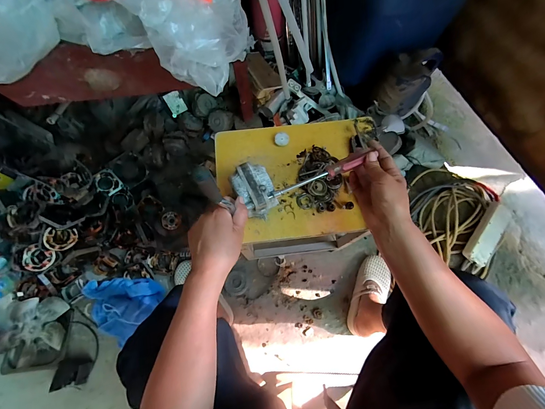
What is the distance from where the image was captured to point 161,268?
0.869 meters

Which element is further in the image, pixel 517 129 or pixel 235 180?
pixel 517 129

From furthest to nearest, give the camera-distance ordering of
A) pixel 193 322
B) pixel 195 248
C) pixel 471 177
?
pixel 471 177 → pixel 195 248 → pixel 193 322

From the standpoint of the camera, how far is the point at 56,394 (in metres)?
0.731

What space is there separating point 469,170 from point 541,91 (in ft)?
1.231

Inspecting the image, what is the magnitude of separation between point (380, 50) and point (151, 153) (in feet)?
2.666

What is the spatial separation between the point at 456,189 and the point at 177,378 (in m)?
1.042

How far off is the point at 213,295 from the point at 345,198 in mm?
297

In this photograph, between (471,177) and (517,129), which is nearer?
(517,129)

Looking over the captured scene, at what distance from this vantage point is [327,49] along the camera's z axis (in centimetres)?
95.6

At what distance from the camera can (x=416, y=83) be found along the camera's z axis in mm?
851

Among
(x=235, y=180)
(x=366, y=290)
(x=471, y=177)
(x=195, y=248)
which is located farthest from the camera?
(x=471, y=177)

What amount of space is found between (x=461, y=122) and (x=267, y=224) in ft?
3.517

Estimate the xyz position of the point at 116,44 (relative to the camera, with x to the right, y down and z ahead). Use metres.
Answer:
(-0.190, -0.195, 0.320)

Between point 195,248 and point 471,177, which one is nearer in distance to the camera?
point 195,248

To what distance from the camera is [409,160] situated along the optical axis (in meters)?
0.925

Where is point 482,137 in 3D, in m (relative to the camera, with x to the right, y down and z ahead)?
(0.852, -0.269, 1.065)

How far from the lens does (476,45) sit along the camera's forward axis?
32.04 inches

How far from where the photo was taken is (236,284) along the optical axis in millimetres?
855

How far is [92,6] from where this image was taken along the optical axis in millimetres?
300

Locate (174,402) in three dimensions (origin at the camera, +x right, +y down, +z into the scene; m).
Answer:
(-0.111, 0.223, 0.298)

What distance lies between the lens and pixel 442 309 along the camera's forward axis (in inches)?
13.11

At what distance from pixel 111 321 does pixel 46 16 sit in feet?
2.502
